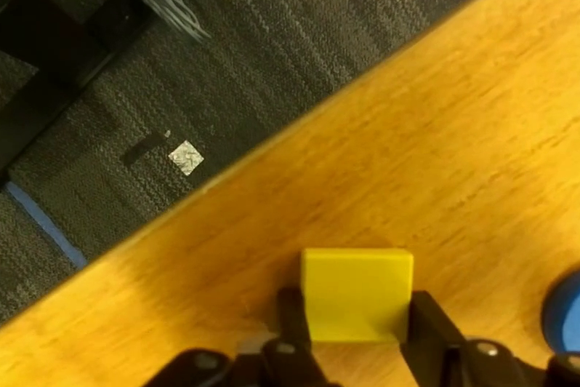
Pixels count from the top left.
Please give distance of the worktop at pixel [126, 302] from the yellow block at pixel [357, 296]. Report lengths in meters. Just the number. 0.071
